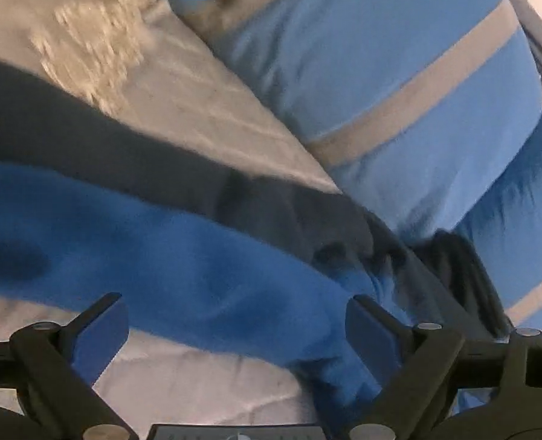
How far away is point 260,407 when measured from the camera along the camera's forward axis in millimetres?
273

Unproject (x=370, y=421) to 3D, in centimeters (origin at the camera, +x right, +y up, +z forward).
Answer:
(1.6, -3.2, 6.6)

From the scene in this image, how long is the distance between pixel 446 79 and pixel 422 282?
224 mm

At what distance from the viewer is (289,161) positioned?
47.2 centimetres

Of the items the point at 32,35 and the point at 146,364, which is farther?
the point at 32,35

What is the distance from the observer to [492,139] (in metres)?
0.508

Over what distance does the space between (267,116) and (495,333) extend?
0.413 metres

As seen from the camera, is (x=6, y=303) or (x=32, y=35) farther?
(x=32, y=35)

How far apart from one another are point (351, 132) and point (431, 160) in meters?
0.103

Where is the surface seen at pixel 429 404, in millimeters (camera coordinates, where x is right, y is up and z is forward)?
(28, -32, 70)

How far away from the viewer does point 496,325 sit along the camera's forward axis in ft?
1.749

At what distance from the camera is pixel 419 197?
51.9 centimetres

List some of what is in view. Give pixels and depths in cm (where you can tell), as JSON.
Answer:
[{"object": "dark navy garment", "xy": [6, 100]}, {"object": "pale quilted bedspread", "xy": [212, 88], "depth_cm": 42.6}, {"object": "bright blue fleece garment", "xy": [6, 203]}]

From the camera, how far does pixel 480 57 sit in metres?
0.453

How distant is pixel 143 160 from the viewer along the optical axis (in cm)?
28.5

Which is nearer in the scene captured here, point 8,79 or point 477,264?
point 8,79

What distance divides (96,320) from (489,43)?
1.670 ft

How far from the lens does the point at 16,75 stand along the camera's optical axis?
8.84 inches
